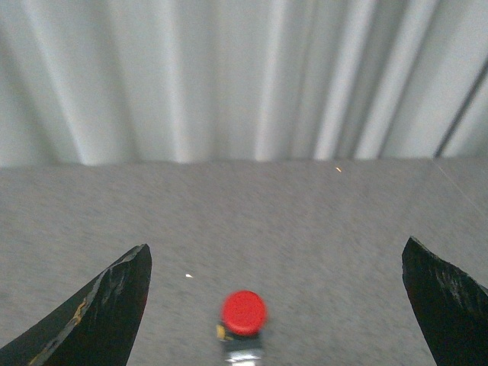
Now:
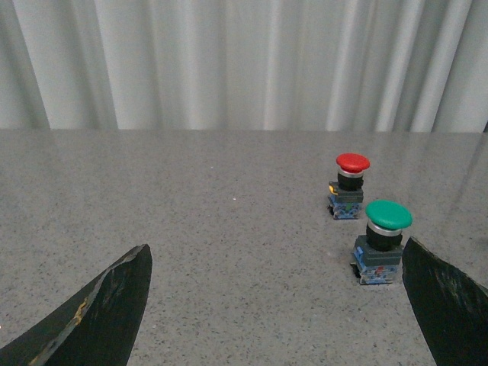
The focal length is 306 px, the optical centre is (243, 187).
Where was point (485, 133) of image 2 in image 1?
[435, 159]
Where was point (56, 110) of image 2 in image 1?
out of view
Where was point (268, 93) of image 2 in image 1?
[176, 120]
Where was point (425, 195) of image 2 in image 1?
[351, 295]
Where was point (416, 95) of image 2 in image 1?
[362, 117]
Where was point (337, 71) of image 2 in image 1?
[263, 92]
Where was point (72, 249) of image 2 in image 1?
out of view
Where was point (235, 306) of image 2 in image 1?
out of view
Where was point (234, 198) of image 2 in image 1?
hidden
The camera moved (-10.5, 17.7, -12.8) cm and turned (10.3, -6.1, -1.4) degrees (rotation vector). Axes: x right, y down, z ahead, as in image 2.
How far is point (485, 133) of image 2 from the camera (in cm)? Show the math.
Match in image 1: (435, 159)
Lens distortion: small
Corrected for the turn = (435, 159) rotated by (-10.3, 6.1, 1.4) degrees = (484, 220)
Shift in y = 220 - 133 = 87 px
Pixels from centre = 220 - 187 = 33 px
Depth = (focal length × move down - pixels from centre × move ahead) / shift = (306 × 17.7 - 33 × (-12.8)) / 87 = (5416.2 - (-422.4)) / 87 = 5838.6 / 87 = 67.1 cm
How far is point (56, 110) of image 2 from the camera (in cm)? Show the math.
Match in image 1: out of view, so can't triangulate
Depth by eye ≈ 65.9 cm
